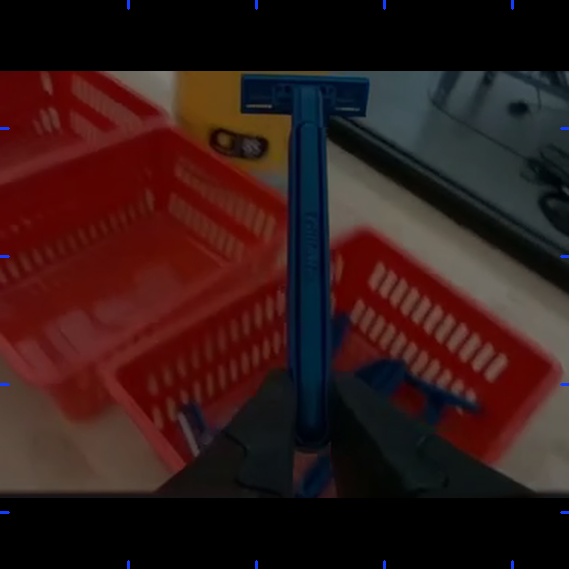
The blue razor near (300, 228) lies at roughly 11 centimetres from the camera.
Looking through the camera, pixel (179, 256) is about 29 centimetres away.
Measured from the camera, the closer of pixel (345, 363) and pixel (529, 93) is pixel (345, 363).
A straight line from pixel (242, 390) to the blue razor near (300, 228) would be 15 centimetres long.
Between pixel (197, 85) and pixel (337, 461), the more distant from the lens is pixel (197, 85).
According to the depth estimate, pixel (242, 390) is 24 centimetres from the camera.
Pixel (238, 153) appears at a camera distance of 33 centimetres.
